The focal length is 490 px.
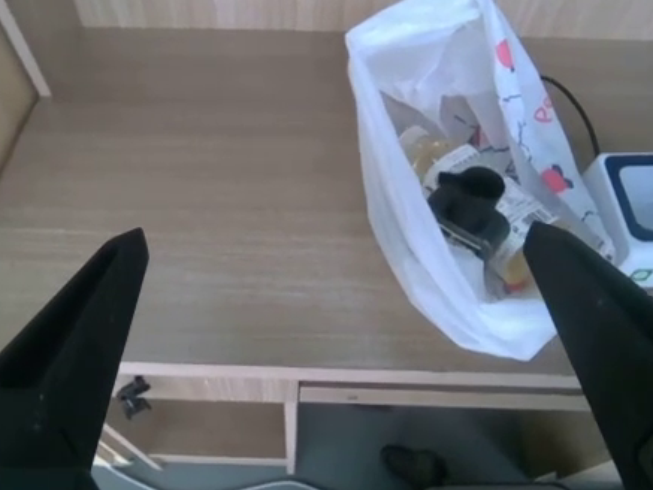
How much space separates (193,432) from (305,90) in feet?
2.207

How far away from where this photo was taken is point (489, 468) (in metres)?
1.055

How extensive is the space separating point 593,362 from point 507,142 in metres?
0.433

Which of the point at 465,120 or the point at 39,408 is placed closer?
the point at 39,408

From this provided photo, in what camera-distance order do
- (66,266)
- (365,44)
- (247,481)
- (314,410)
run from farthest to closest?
(314,410) > (247,481) > (365,44) > (66,266)

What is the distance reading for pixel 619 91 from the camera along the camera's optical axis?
2.108 ft

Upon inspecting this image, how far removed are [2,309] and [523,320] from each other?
0.422m

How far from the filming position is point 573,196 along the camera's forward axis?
18.09 inches

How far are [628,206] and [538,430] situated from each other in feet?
2.326

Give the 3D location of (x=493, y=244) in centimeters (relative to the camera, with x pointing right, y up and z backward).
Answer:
(12.2, 0.0, -37.0)

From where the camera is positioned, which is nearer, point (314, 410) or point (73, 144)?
point (73, 144)

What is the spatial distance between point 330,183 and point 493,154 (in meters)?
0.164

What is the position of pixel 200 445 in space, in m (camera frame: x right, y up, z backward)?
(-0.238, -0.385, -0.907)

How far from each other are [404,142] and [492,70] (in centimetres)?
11.7

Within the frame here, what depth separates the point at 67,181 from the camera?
1.608ft

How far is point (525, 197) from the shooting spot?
1.463ft

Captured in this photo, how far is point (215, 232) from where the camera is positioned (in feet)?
1.540

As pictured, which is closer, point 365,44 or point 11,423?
point 11,423

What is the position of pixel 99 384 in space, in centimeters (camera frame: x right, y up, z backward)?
(-4.7, -2.9, -9.7)

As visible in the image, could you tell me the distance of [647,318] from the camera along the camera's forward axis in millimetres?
97

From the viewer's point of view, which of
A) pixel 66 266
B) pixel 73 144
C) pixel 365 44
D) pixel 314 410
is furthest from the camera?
pixel 314 410

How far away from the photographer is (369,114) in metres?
0.422

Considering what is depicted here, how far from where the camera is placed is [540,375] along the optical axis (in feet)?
1.359
